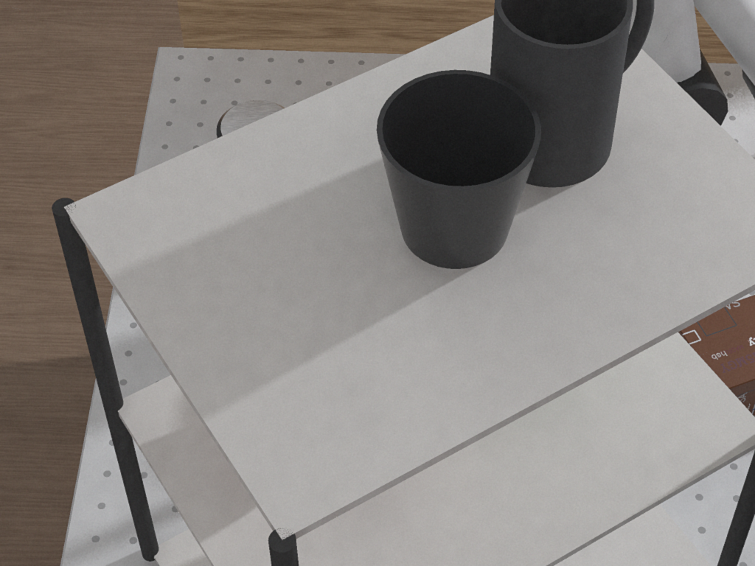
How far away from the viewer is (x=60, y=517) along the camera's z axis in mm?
2096

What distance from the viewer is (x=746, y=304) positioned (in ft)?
4.264

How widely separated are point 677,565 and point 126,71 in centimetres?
159.1

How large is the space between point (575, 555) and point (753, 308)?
9.70 inches

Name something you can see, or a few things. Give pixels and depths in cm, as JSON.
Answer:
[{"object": "cup", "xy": [458, 151], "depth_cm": 90.4}]

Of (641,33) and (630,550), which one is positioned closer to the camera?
(641,33)

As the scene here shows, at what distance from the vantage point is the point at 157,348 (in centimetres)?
86.0

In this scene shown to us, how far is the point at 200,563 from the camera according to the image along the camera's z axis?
123.1 centimetres

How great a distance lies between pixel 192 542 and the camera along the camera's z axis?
1242mm

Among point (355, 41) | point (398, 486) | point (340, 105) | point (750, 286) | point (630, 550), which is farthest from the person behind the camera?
point (355, 41)

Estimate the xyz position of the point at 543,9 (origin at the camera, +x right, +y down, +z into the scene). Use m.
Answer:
(0.092, -0.152, 0.910)

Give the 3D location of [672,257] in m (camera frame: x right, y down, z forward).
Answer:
(0.161, -0.014, 0.893)

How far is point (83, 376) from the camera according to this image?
222.9 centimetres

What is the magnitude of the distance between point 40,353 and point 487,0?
884mm

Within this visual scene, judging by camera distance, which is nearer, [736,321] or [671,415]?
[671,415]

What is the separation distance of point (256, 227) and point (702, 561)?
506 mm

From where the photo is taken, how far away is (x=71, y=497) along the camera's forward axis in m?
2.114

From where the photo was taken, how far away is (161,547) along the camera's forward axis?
4.066ft
